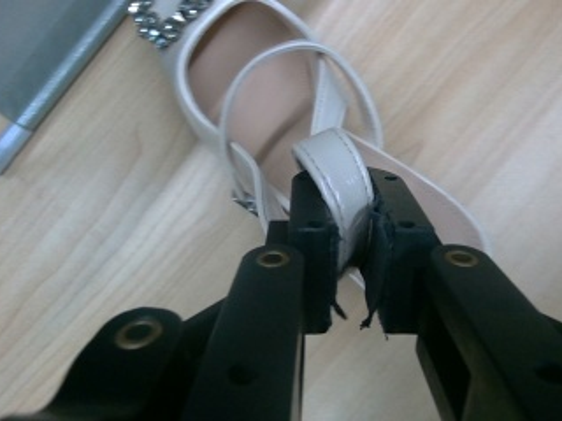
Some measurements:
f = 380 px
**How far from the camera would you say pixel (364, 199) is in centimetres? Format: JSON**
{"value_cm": 10.2}

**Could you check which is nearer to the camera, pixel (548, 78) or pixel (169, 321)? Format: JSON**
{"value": "pixel (169, 321)"}

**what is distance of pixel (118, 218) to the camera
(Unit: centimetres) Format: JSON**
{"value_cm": 23.4}

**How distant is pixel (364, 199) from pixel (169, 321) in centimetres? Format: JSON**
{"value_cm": 6.0}

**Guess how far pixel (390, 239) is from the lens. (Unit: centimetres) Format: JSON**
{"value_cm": 8.3}

